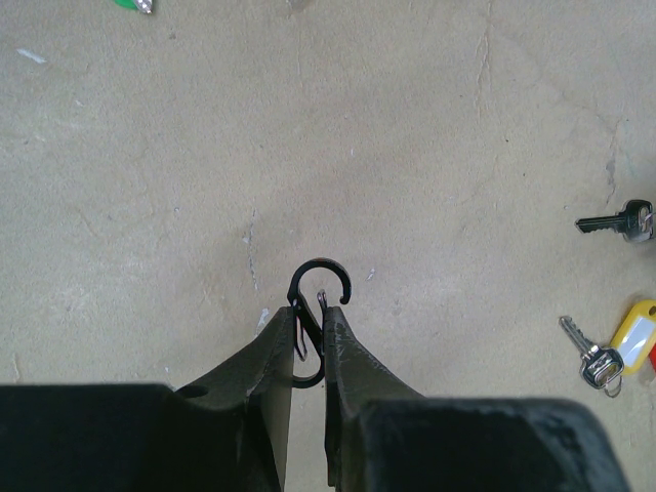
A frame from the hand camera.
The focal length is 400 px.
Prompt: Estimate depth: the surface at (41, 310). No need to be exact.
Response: 16 cm

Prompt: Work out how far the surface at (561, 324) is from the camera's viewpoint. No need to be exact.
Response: 23 cm

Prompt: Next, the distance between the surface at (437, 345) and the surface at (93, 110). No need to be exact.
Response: 19 cm

